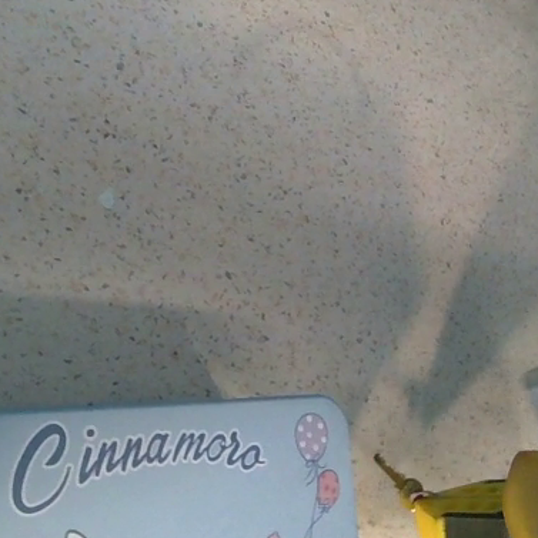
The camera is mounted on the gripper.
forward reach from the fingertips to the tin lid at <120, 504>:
4.4 centimeters
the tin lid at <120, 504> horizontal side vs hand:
left
